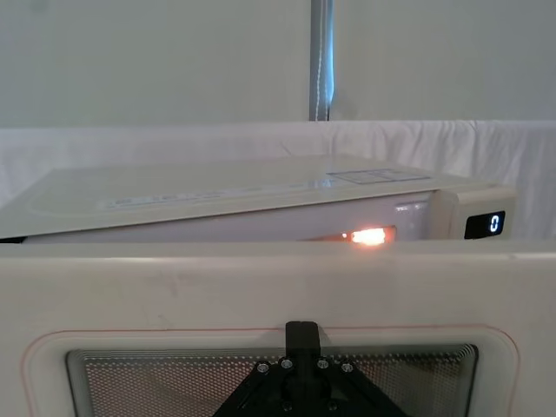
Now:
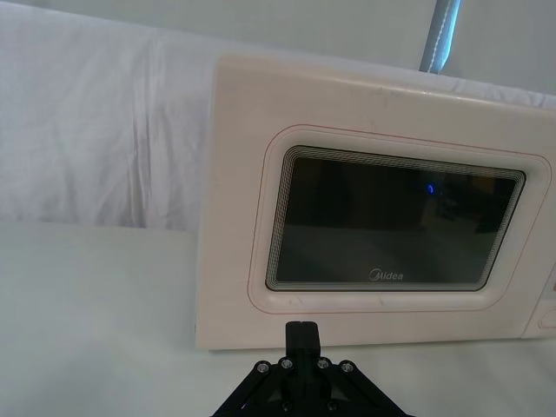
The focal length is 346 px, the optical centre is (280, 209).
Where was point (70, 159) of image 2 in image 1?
out of view
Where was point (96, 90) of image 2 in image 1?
out of view
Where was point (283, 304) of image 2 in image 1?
out of view
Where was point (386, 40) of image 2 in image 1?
[269, 82]
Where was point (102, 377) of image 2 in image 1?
out of view
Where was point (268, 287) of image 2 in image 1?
out of view
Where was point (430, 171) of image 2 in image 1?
hidden
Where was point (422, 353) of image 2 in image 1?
out of view
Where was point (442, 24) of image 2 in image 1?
[321, 59]
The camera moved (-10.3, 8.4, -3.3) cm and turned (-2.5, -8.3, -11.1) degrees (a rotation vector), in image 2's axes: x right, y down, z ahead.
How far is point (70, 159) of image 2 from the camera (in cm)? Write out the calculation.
In image 1: out of view, so can't triangulate
Depth by eye ≈ 55.7 cm
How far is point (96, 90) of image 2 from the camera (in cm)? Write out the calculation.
In image 1: out of view, so can't triangulate
Depth by eye ≈ 53.2 cm
